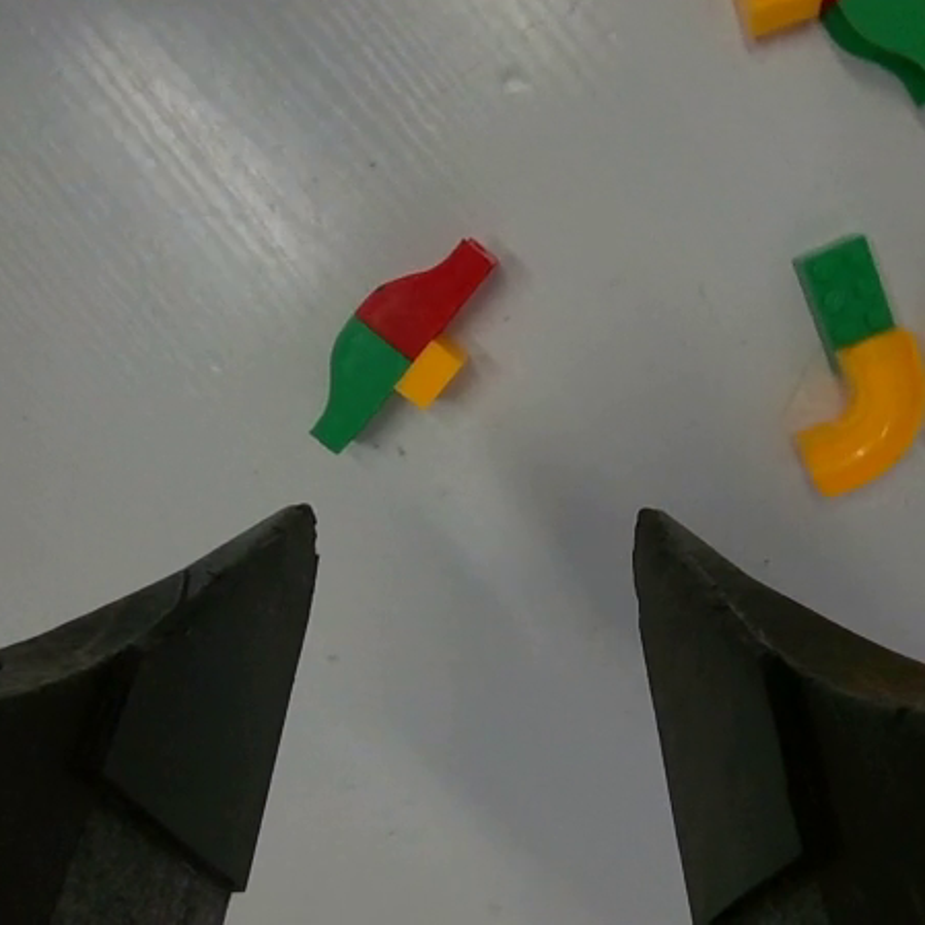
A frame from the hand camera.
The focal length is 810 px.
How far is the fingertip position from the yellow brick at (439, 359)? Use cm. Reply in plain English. About 6.1 centimetres.
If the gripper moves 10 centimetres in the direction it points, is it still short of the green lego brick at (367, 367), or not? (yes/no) no
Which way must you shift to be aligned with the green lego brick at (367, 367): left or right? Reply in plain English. Hmm, left.
